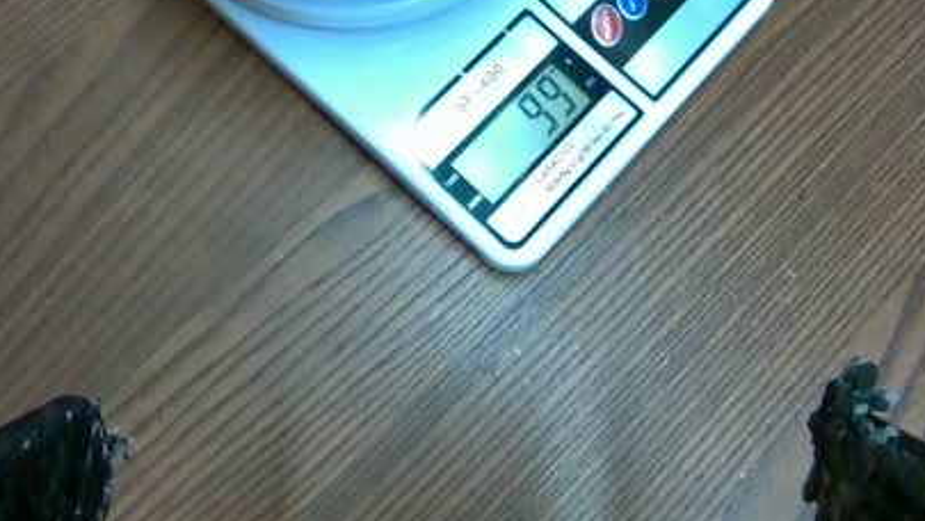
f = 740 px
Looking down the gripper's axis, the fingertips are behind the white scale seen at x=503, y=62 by 17.9 centimeters.
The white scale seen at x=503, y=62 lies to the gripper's right.
